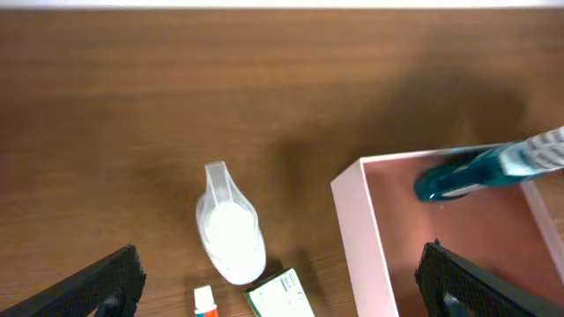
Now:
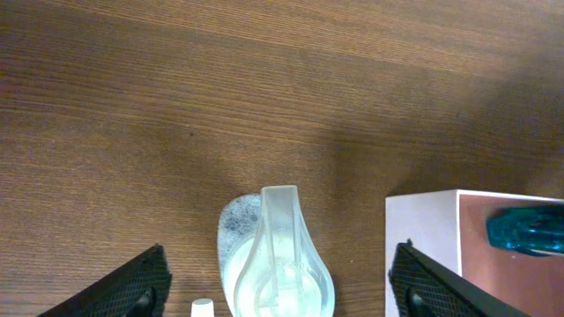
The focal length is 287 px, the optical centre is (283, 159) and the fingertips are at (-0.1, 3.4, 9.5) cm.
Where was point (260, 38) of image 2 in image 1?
[210, 86]
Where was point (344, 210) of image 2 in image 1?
[300, 199]
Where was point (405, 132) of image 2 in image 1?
[335, 131]
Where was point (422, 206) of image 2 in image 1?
[349, 179]
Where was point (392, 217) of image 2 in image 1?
[336, 195]
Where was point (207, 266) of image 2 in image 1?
[201, 261]
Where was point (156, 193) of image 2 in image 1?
[153, 215]
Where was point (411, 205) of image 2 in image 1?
[343, 181]
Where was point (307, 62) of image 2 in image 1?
[249, 96]
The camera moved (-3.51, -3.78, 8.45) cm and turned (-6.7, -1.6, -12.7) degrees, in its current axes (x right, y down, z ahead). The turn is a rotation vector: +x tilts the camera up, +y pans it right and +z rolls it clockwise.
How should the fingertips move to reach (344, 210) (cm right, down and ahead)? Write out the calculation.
In image 1: (300, 199)
Lens distortion: small
With the camera's turn undone = (300, 199) rotated by (6.7, 1.6, 12.7) degrees = (302, 169)
Shift in x = 302 - 344 = -42 px
Pixels from centre = 302 - 283 = 19 px
Depth = (focal length × move right - pixels from centre × move ahead) / shift = (287 × (-3.51) - 19 × 8.45) / (-42) = (-1007.37 - 160.55) / (-42) = -1167.92 / (-42) = 27.8 cm
Right of the camera = (x - centre x) × depth / focal length = (344 - 283) × 27.8 / 287 = 5.9 cm
Down from the camera = (y - centre y) × depth / focal length = (210 - 159) × 27.8 / 287 = 4.9 cm
Offset = (right, down, depth) - fingertips = (5.9, 4.9, 27.8) - (-0.1, 3.4, 9.5) = (6.0, 1.5, 18.3) cm
Between the fingers? no
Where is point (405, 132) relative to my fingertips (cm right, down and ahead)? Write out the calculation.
In image 1: (335, 131)
Lens distortion: small
With the camera's turn undone = (335, 131) rotated by (6.7, 1.6, 12.7) degrees = (353, 110)
Shift in x = 353 - 405 = -52 px
Pixels from centre = 353 - 283 = 70 px
Depth = (focal length × move right - pixels from centre × move ahead) / shift = (287 × (-3.51) - 70 × 8.45) / (-52) = (-1007.37 - 591.5) / (-52) = -1598.87 / (-52) = 30.7 cm
Right of the camera = (x - centre x) × depth / focal length = (405 - 283) × 30.7 / 287 = 13.1 cm
Down from the camera = (y - centre y) × depth / focal length = (132 - 159) × 30.7 / 287 = -2.9 cm
Offset = (right, down, depth) - fingertips = (13.1, -2.9, 30.7) - (-0.1, 3.4, 9.5) = (13.2, -6.3, 21.2) cm
Between the fingers? no
